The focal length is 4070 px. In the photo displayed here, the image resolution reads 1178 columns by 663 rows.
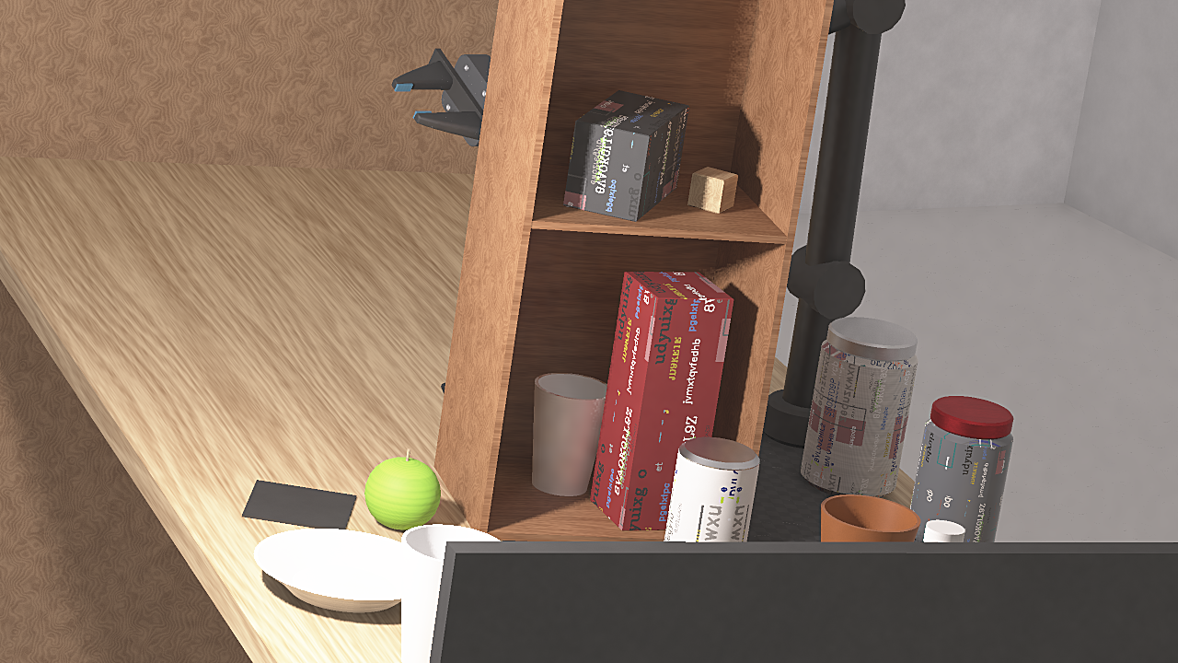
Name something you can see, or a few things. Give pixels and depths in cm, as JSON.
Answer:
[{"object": "box", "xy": [658, 390], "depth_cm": 336.4}, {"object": "plate", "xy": [335, 567], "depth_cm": 323.6}]

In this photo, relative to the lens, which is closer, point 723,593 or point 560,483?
point 723,593

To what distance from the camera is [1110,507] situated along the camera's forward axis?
6.504 metres

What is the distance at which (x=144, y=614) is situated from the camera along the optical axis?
443.6cm

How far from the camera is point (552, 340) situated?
3.488m

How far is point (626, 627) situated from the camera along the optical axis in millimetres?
2724

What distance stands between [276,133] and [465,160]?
0.709ft

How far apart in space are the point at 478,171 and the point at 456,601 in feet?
2.624

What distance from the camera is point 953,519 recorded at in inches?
135.58

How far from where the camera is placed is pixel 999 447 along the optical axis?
3.432 metres

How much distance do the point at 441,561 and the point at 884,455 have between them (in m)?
0.656

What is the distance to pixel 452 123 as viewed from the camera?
3415 mm

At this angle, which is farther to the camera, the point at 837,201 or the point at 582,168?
the point at 837,201

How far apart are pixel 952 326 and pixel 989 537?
387.4 cm

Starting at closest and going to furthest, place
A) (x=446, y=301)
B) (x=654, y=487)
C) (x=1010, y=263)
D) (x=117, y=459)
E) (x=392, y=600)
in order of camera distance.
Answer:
1. (x=392, y=600)
2. (x=654, y=487)
3. (x=446, y=301)
4. (x=117, y=459)
5. (x=1010, y=263)

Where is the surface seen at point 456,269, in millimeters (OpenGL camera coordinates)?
(-133, 62, -4054)

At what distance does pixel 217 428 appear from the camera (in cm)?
351.5

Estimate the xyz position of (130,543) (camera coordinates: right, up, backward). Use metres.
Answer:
(-0.496, -0.230, -4.401)
